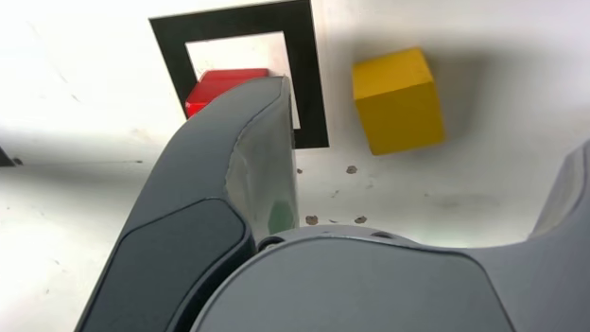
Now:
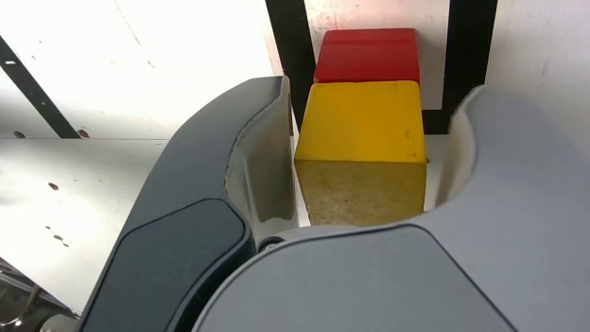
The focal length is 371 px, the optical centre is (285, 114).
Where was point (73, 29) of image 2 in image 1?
[10, 71]
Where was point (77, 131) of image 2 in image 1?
[11, 159]
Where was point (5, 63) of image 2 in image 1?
out of view
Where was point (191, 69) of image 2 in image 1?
[108, 102]
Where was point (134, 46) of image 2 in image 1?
[61, 84]
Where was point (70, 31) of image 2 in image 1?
[7, 72]
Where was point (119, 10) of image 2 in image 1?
[48, 56]
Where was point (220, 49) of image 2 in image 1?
[130, 85]
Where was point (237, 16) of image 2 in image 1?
[140, 60]
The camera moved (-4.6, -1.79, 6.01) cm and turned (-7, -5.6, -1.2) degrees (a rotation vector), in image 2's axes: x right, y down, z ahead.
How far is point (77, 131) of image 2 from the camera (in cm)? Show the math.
Match in image 1: (11, 159)
Lens distortion: small
With the camera's turn undone = (11, 159) rotated by (7, 5.6, 1.2) degrees = (65, 107)
Disparity in y = 107 − 131 = -24 px
Pixels from centre = 107 − 114 = -7 px
Depth = (focal length × move down − pixels from centre × move ahead) / disparity = (371 × (-1.79) − (-7) × 6.01) / (-24) = (-664.09 − (-42.07)) / (-24) = -622.02 / (-24) = 25.9 cm
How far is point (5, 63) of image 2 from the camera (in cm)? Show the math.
Match in image 1: out of view, so can't triangulate
Estimated depth ≈ 23.6 cm
